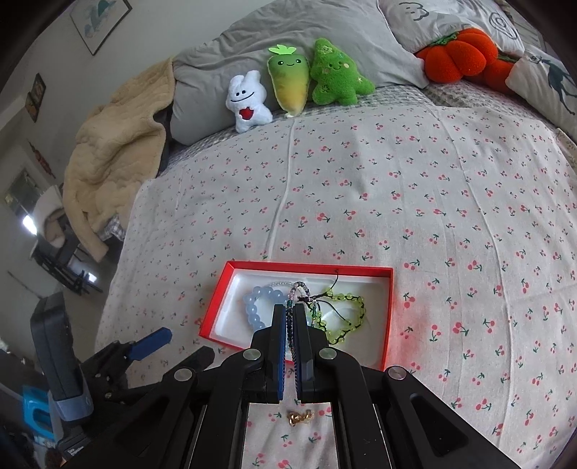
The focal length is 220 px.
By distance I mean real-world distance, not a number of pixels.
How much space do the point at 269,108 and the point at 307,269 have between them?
0.538m

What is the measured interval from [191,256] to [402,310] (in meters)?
0.333

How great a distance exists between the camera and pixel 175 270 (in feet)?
1.184

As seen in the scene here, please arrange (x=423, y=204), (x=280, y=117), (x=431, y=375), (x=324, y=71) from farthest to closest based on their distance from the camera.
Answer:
(x=280, y=117)
(x=324, y=71)
(x=423, y=204)
(x=431, y=375)

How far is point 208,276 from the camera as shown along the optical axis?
1.046ft

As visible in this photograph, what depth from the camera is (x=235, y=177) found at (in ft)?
1.358

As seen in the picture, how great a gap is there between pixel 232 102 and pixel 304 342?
0.641 metres

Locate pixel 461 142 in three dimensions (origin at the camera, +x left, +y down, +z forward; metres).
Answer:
(-0.293, -0.190, 0.258)

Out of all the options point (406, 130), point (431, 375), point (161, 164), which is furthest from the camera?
point (161, 164)

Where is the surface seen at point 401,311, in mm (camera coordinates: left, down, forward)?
(-115, 60, 202)

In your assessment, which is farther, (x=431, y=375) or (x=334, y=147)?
(x=334, y=147)

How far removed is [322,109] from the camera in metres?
0.491

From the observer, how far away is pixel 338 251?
0.863 ft

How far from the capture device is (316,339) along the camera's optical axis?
9.1 cm

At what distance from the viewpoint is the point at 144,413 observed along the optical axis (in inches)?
1.75

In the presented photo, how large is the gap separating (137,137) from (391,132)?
2.732 feet

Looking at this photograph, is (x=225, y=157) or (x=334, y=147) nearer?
(x=334, y=147)

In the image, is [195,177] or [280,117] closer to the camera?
[195,177]

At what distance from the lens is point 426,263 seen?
0.703 ft

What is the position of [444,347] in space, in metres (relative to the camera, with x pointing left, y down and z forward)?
(-0.148, 0.089, 0.160)

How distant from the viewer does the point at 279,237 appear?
0.306 metres

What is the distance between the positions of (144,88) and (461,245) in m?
1.212

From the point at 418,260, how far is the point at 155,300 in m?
0.407
